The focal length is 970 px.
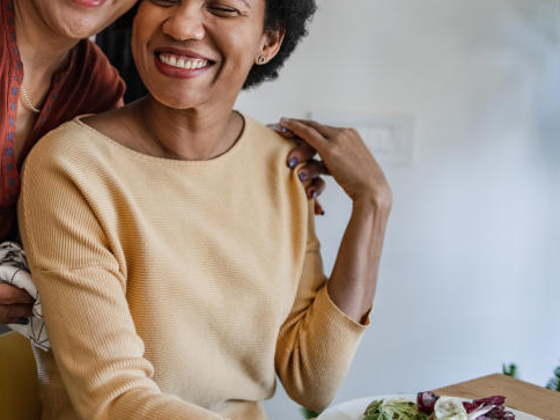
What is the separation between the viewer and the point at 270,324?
1.47 meters

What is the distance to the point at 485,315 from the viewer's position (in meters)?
2.65

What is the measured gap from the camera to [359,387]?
8.11 ft

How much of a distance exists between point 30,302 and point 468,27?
148 cm

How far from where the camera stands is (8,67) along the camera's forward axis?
1346 mm

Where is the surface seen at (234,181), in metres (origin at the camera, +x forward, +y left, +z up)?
(1.50, 0.07, 0.05)

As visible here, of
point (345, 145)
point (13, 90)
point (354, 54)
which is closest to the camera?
point (13, 90)

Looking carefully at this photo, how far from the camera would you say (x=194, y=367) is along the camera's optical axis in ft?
4.57

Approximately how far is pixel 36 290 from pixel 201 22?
45 cm

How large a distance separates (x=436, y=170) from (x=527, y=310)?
53 centimetres

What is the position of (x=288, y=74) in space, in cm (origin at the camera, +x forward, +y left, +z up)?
(222, -2, 31)

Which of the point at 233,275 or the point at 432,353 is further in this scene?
the point at 432,353

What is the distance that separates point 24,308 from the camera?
1367mm

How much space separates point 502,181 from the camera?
2.59 metres

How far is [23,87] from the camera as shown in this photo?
140 cm

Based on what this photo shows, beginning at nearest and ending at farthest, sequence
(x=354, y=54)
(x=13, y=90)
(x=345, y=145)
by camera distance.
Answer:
1. (x=13, y=90)
2. (x=345, y=145)
3. (x=354, y=54)

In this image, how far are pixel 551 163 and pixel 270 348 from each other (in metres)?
1.44

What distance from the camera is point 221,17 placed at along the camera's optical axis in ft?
4.59

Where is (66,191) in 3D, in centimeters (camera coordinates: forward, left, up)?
(130, 29, 3)

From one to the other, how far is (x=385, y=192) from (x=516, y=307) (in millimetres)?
1264

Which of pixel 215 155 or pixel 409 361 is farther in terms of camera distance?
pixel 409 361

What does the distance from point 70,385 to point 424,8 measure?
58.7 inches
